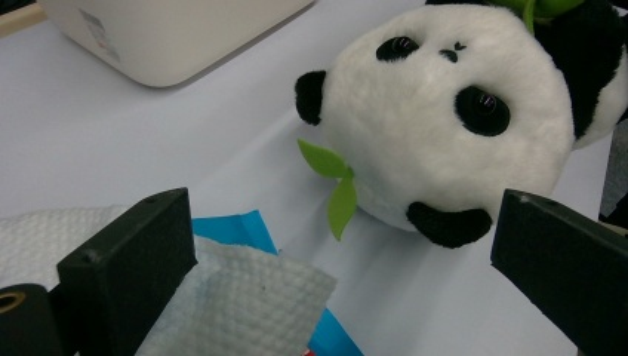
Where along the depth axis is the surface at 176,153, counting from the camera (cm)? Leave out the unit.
23.7

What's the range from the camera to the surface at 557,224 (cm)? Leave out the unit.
7.3

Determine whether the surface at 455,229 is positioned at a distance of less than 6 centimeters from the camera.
No.

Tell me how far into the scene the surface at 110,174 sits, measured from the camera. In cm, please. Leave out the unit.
22.3

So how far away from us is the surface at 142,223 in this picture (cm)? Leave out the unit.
7.0

